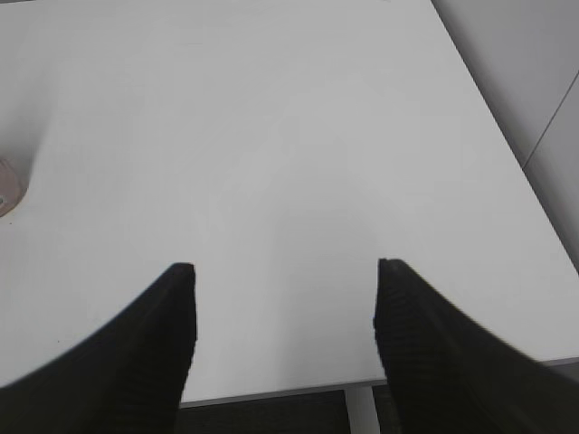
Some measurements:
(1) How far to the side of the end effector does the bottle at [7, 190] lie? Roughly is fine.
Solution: left: 24 centimetres
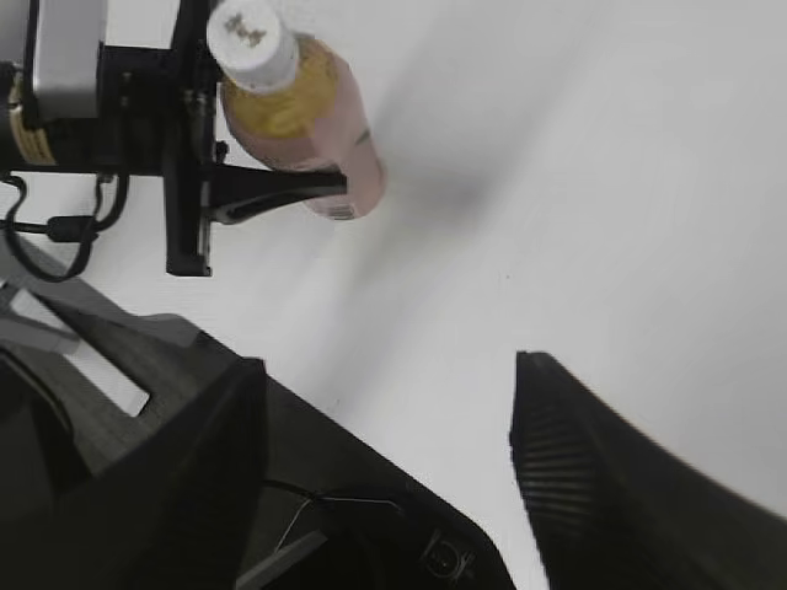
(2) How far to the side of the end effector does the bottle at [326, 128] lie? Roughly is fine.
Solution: left: 3 centimetres
